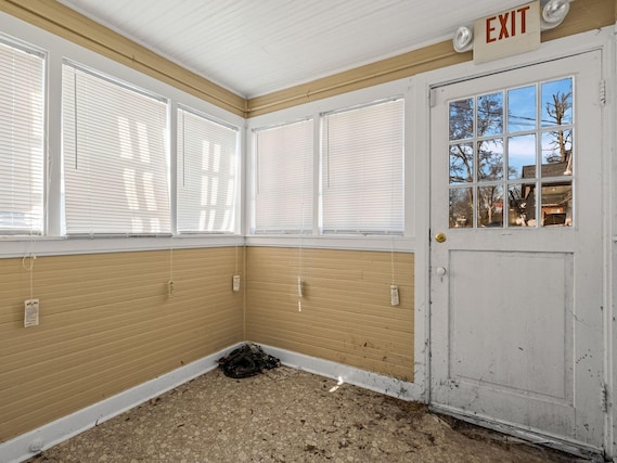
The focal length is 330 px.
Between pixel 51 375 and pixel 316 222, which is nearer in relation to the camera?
pixel 51 375

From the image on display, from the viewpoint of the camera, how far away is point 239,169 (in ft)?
11.3

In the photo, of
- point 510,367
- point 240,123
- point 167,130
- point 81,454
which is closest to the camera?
point 81,454

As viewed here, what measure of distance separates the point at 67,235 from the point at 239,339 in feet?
6.41

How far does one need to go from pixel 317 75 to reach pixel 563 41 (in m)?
1.78

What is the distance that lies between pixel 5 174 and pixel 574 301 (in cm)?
347

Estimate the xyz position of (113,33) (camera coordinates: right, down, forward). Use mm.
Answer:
(-1404, -1424, 2275)

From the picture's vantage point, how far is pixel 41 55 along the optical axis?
6.35 feet

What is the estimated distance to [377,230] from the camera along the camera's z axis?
2.76 meters

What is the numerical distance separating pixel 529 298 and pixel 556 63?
4.94 feet

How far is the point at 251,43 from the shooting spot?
2.51 m

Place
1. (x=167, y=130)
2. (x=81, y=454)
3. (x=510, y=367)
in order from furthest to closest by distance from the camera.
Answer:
(x=167, y=130) > (x=510, y=367) > (x=81, y=454)

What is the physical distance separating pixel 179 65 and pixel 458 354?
3.21 metres

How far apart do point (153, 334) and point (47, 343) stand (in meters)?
0.73

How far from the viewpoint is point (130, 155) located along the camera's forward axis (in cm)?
242

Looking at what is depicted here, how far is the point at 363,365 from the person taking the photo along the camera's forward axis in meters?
2.79

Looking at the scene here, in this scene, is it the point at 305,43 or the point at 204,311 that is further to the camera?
the point at 204,311

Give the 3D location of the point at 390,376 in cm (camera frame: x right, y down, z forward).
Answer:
(66, 117, 266)

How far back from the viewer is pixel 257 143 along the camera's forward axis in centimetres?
347

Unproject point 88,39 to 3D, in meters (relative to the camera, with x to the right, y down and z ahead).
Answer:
(-1.49, -1.30, 2.14)

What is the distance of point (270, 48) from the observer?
2.57 metres

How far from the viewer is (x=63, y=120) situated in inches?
79.7

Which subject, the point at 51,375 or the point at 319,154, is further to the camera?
the point at 319,154
